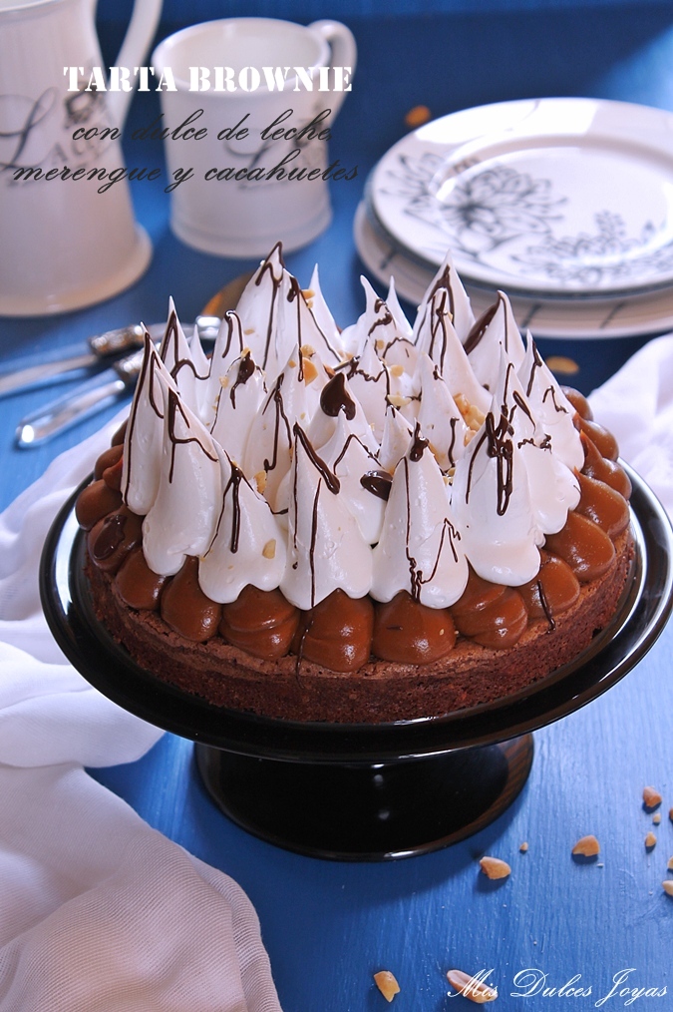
Q: Ignore everything else; how wide is the brownie cake? Round it. Say it as you would aloud.
A: Twenty centimetres.
Q: I'd like the distance from the camera to the cake stand pedestal base. Round it. Say it as you would aloud.
A: Sixty-five centimetres.
Q: Report the point-to-point distance between the chocolate cake layer at 374,676 and the white meringue peak at 496,505. Round it. Say it as you would aloud.
A: Seven centimetres.
Q: What's the length of the vector from the cake stand pedestal base at 368,797 to the brownie cake at 356,509? Round it. Say it as you would aloud.
A: Thirteen centimetres.
